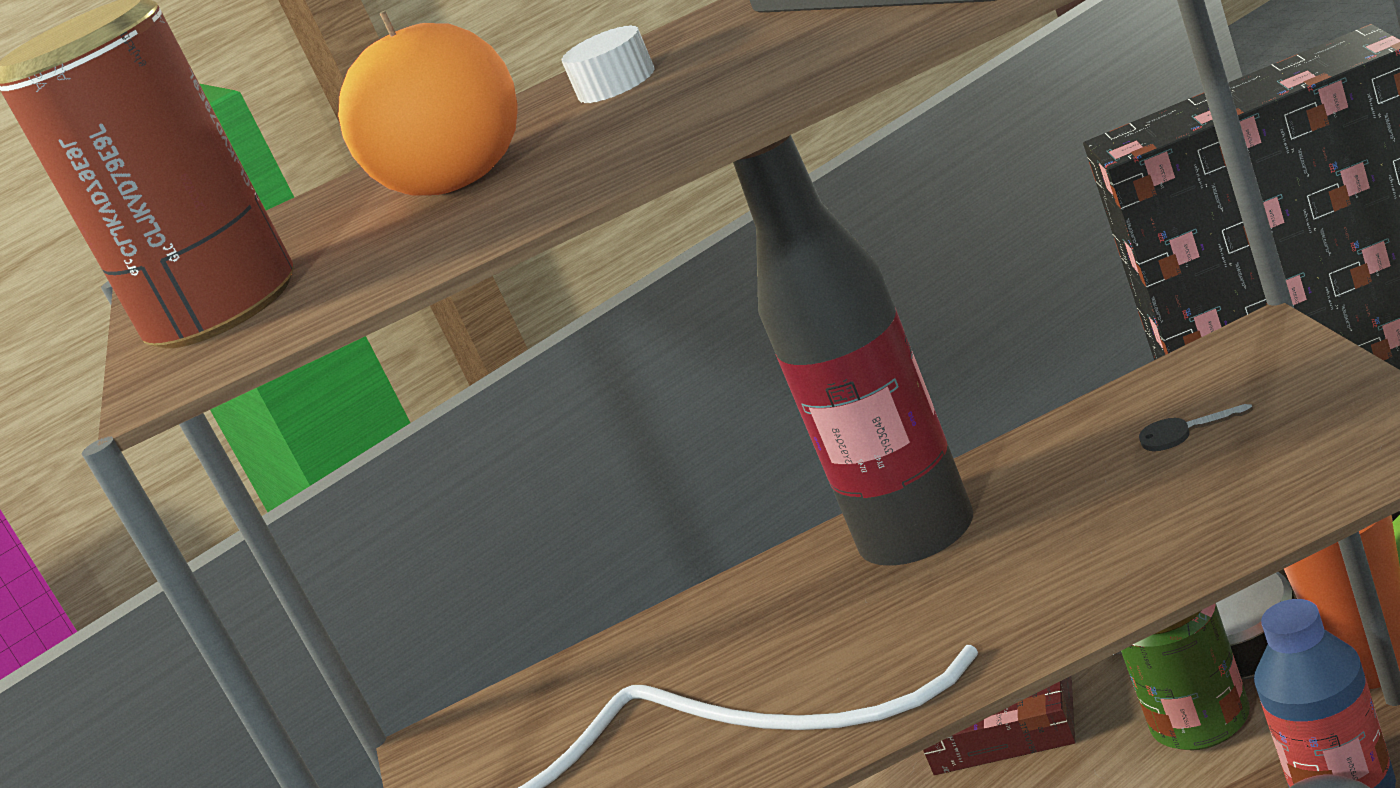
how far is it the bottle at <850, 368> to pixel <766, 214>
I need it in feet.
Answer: ~0.3 ft
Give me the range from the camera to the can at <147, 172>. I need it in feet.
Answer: ~2.4 ft
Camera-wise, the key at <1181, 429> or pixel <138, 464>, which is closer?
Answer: the key at <1181, 429>
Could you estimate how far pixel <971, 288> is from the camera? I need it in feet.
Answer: ~5.5 ft
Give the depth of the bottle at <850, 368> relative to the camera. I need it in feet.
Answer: ~3.0 ft
